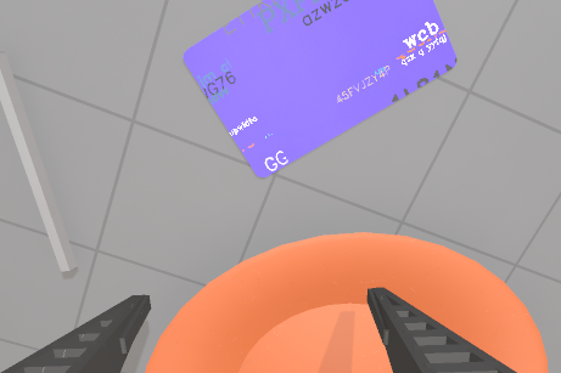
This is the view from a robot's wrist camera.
**Looking down the gripper's axis, how far ahead of the tips is the card? Report lengths in meters.**
Approximately 0.022 m.

**Which way to the driver bit from the tool tip, left or right?**
Left.

**Measure how far the card sits above or below the gripper's centerline in the wrist view. Report lengths in meters.**
Up: 0.087 m.

**How far does the TCP still need to travel forward to reach the level of the plate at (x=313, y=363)? Report lengths in meters.**
Approximately 0.021 m.

**how much sideways and how much vertical for the gripper to target the plate
Report lengths in meters.**
Right: 0.023 m; down: 0.047 m.

